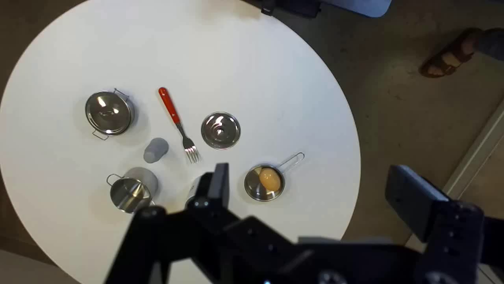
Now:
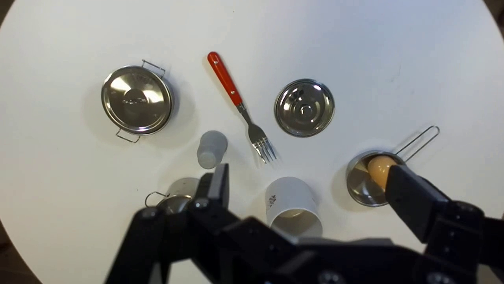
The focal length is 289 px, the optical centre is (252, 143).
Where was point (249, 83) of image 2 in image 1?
[185, 110]
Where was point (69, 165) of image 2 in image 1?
[57, 149]
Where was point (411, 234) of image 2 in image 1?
[290, 223]
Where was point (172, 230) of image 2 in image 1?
on the gripper
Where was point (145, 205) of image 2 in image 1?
[107, 183]
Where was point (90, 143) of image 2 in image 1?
[73, 136]
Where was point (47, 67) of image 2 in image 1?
[50, 83]
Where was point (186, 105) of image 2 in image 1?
[142, 119]
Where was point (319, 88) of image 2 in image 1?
[232, 119]
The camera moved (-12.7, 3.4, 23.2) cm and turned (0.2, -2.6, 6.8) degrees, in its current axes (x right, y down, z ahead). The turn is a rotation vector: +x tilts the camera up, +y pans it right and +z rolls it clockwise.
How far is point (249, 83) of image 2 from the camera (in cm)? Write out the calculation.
Match in image 1: (185, 110)
Lens distortion: small
With the camera's turn undone = (185, 110) rotated by (-0.2, 2.6, -6.8) degrees = (195, 119)
Disparity in x = 195 - 249 = -54 px
Pixels from centre = 195 - 252 = -57 px
Depth = (focal length * move right - pixels from centre * move ahead) / disparity = (289 * (-12.7) - (-57) * 23.2) / (-54) = (-3670.3 - (-1322.4)) / (-54) = -2347.9 / (-54) = 43.5 cm
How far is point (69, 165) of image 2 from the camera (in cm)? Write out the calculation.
Match in image 1: (57, 149)
Lens distortion: small
With the camera's turn undone = (57, 149) rotated by (-0.2, 2.6, -6.8) degrees = (78, 171)
Disparity in x = 78 - 69 = 9 px, too small to triangulate
Depth: about 48.7 cm
